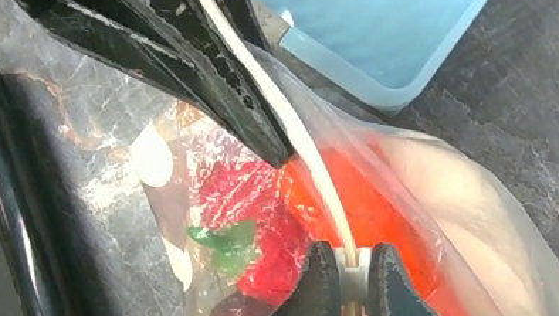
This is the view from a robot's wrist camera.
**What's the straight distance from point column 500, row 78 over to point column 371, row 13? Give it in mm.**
85 mm.

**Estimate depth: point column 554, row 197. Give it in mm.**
332 mm.

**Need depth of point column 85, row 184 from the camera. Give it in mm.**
372 mm.

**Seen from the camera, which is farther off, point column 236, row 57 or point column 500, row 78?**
Point column 500, row 78.

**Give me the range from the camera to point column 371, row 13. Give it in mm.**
360 mm.

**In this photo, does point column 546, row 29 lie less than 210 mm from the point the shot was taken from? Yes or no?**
No.

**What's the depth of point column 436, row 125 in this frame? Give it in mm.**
348 mm.

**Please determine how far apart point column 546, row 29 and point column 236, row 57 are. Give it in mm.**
263 mm.

